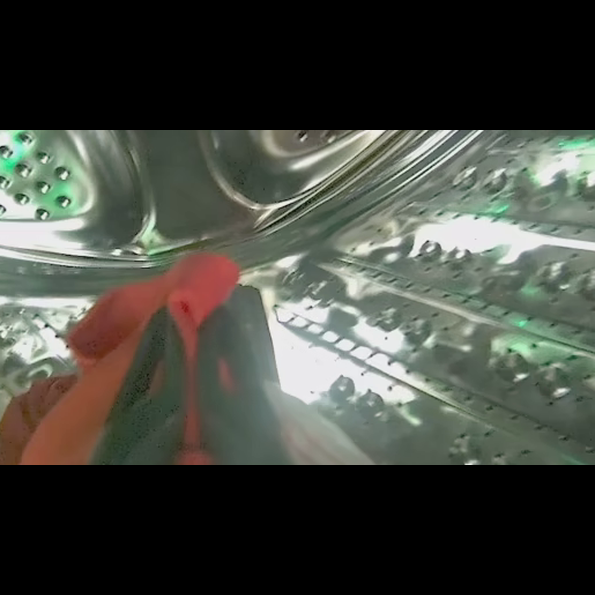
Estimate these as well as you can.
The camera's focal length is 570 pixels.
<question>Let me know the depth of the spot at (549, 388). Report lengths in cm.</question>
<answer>about 21.5cm</answer>
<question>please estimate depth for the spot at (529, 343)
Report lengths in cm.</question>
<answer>about 22.5cm</answer>
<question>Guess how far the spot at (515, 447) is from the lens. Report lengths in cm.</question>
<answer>about 21.4cm</answer>
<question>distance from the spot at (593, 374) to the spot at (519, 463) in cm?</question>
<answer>about 3.9cm</answer>
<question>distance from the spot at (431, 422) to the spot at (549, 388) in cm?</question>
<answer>about 4.4cm</answer>
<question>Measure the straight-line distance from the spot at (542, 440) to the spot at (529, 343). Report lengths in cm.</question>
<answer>about 3.6cm</answer>
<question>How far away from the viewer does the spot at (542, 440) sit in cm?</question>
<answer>about 21.0cm</answer>
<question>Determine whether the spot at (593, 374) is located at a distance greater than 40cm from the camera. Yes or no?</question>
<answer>no</answer>
